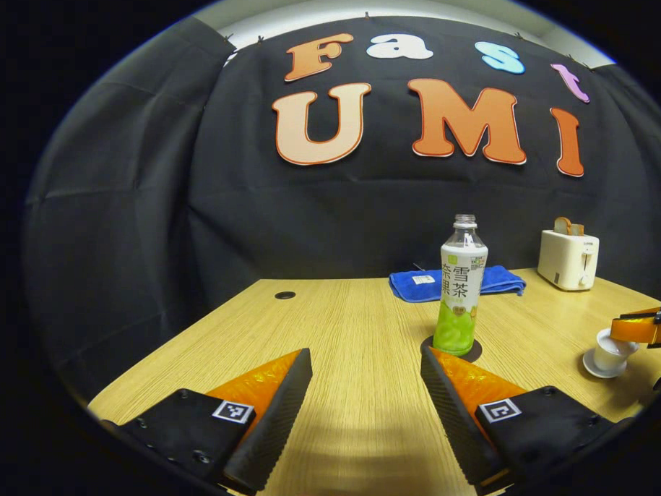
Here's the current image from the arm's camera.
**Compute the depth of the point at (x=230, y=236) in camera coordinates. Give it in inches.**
26.6 in

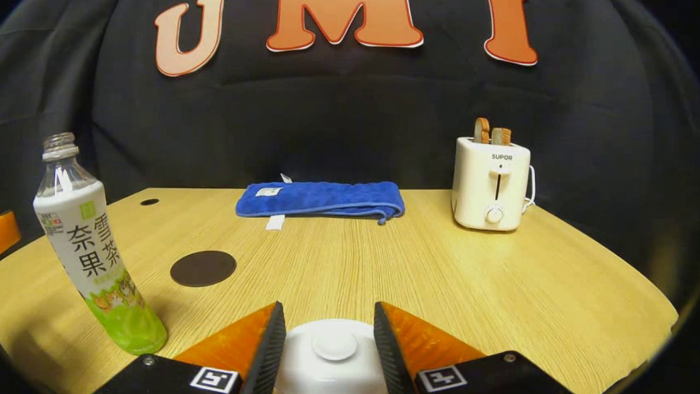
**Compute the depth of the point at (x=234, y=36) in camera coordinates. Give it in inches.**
21.8 in

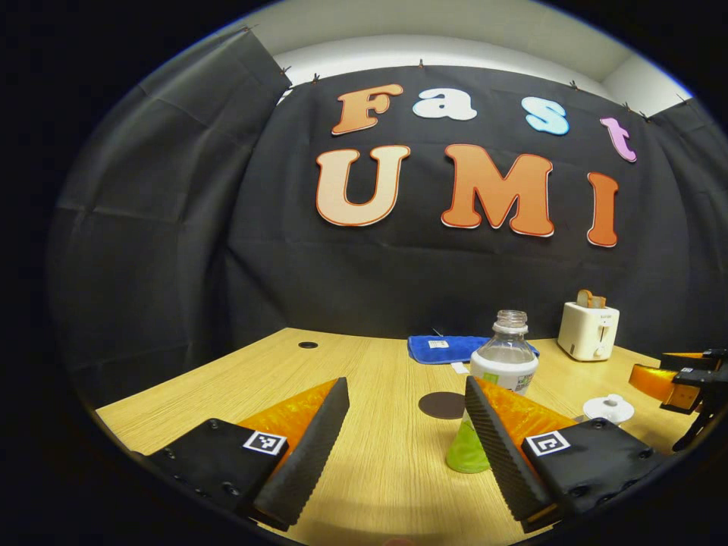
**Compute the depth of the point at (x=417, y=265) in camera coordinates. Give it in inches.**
26.2 in

